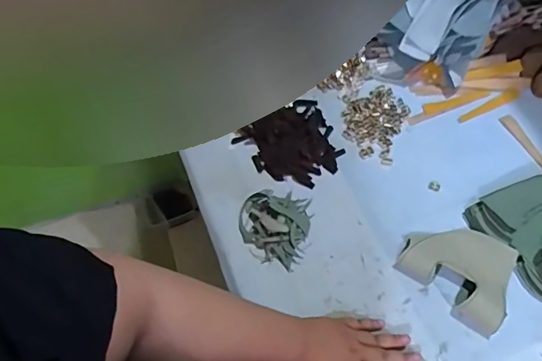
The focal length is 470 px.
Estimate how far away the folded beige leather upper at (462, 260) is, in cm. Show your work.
Endpoints: (399, 253), (506, 315)
True span ≈ 17.0 cm
Apparent span = √((506 - 399)² + (315 - 253)²) = 124 px
Distance from the camera = focal length × true span / apparent span = 470 × 17.0 / 124 = 64.4 cm
